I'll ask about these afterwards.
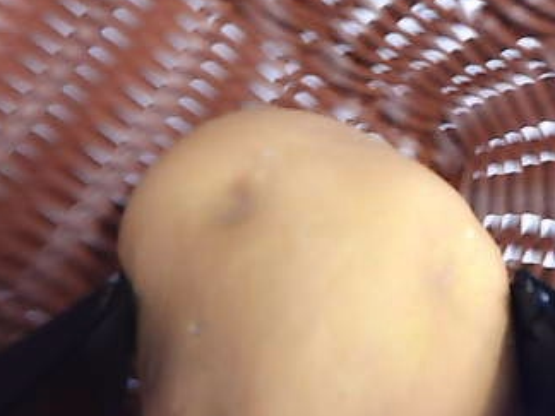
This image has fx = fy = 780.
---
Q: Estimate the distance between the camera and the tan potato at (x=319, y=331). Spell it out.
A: four inches
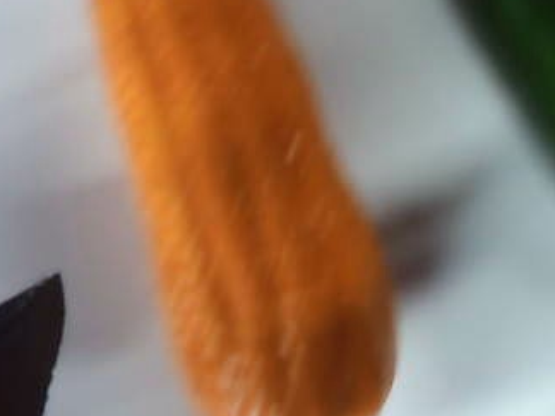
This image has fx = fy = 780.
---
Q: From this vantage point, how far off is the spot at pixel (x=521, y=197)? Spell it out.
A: eight inches
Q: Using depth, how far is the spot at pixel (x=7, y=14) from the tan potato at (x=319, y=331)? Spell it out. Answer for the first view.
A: five inches
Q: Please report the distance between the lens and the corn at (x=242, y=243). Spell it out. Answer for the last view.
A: six inches
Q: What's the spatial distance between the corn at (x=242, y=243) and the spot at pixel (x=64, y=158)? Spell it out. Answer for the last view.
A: three inches
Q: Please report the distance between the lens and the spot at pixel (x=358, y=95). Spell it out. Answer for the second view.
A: eight inches
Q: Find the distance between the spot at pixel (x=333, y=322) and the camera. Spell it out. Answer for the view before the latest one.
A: four inches
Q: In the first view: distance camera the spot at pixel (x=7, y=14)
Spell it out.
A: eight inches
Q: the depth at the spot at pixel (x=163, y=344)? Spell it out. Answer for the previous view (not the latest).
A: five inches
